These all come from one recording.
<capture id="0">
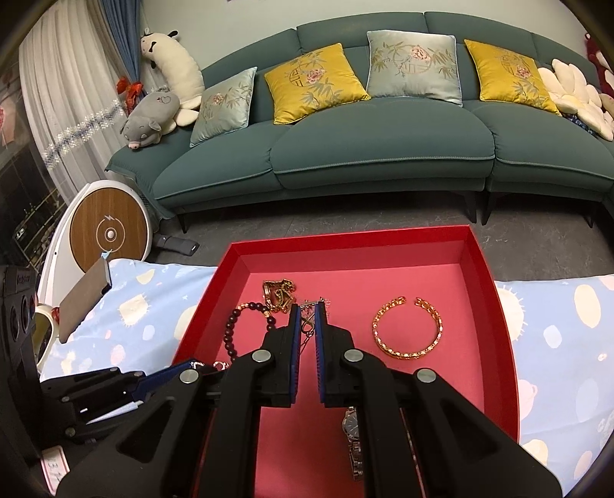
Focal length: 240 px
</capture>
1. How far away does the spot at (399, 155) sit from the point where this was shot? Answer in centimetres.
I'd estimate 57.2 cm.
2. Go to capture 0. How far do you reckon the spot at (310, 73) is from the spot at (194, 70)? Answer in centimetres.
Close to 99.4 cm.
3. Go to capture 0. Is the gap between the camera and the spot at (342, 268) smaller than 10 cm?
no
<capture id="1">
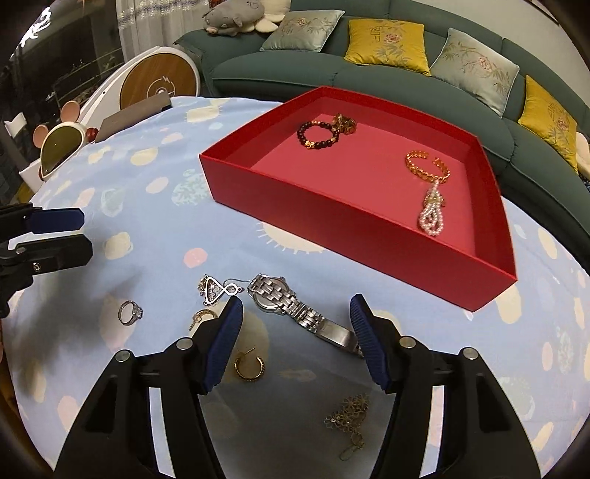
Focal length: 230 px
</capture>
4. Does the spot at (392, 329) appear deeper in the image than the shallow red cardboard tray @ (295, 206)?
no
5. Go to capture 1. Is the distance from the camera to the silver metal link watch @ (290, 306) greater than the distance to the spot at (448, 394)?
yes
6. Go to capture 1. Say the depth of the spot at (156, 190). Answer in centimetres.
It's 21.3 cm away.
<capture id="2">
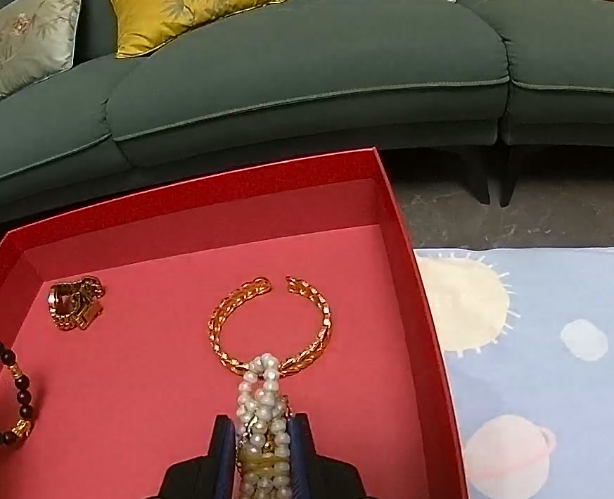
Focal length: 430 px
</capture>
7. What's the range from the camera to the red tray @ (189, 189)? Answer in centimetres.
About 22.9 cm.
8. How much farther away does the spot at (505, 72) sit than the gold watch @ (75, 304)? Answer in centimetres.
It's 39.1 cm farther away.
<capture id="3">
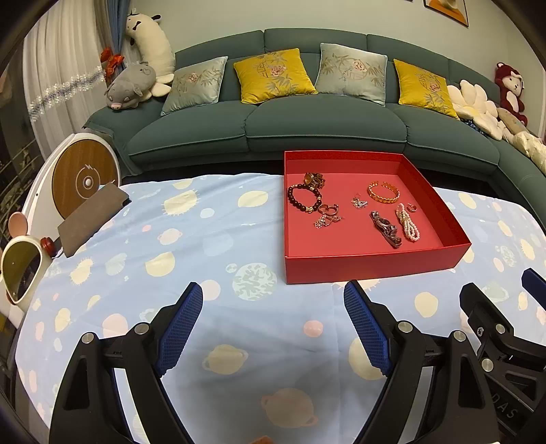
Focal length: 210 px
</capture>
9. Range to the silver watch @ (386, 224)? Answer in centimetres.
Approximately 27.3 cm.
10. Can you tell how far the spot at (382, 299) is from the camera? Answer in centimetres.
The depth is 20.3 cm.
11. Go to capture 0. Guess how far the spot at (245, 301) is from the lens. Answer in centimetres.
It's about 24.3 cm away.
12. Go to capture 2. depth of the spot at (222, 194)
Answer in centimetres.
23.2 cm, roughly.
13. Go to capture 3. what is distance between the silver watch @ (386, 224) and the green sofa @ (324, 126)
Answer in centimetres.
The distance is about 63.2 cm.
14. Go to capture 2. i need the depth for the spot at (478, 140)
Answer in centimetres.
Around 75.2 cm.
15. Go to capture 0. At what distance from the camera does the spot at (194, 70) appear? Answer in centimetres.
Looks like 115.5 cm.
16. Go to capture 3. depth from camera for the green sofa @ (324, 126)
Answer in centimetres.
75.9 cm or so.
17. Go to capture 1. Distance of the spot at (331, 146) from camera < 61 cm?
yes
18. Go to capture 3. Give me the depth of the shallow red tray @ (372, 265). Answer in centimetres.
The depth is 20.1 cm.
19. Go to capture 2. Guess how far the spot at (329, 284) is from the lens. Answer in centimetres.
21.7 cm.
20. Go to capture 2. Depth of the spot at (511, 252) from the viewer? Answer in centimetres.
It's about 21.3 cm away.
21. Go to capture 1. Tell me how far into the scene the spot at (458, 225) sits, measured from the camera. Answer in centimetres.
That's 17.7 cm.
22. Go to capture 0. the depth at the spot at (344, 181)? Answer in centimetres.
About 69.2 cm from the camera.
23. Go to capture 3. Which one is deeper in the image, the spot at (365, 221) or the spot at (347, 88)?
The spot at (347, 88) sits farther back.
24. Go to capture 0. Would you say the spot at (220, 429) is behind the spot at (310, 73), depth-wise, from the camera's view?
no
